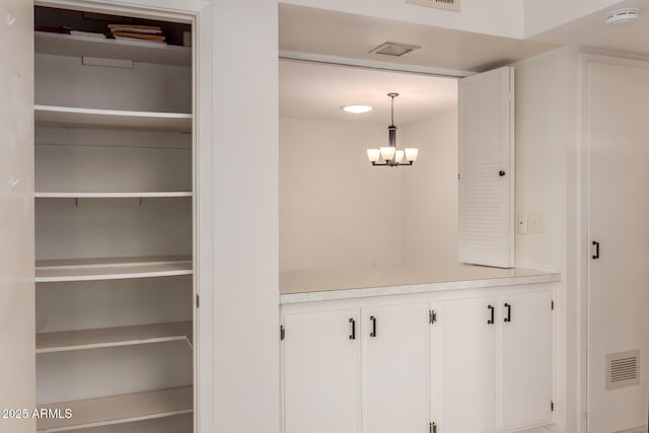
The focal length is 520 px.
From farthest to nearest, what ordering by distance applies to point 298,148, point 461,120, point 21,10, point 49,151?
point 298,148, point 461,120, point 49,151, point 21,10

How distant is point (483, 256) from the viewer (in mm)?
3346

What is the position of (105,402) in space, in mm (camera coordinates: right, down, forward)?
(-1119, 950, 2656)

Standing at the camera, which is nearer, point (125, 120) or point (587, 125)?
point (125, 120)

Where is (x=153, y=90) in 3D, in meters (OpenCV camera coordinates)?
(-0.93, -0.69, 2.83)

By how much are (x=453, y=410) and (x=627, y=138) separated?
6.16ft

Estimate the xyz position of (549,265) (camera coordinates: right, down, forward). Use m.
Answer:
(1.31, 0.28, 3.03)

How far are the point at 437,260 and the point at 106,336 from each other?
17.1ft

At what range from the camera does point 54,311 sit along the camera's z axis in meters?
2.65

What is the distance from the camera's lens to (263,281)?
228 cm

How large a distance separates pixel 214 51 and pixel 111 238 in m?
1.23

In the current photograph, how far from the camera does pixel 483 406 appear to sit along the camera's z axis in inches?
111

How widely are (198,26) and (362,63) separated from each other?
1.21 metres

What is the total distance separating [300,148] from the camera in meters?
7.38

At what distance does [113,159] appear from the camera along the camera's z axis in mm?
2783

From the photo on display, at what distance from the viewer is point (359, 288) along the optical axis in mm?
2508

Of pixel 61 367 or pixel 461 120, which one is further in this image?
pixel 461 120

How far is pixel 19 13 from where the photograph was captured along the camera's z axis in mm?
417

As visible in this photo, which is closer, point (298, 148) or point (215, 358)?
point (215, 358)

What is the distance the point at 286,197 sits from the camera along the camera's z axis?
288 inches

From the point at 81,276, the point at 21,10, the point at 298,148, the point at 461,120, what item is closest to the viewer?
the point at 21,10

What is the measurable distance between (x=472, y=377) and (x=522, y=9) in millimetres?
2003

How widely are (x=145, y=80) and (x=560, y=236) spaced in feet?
8.10
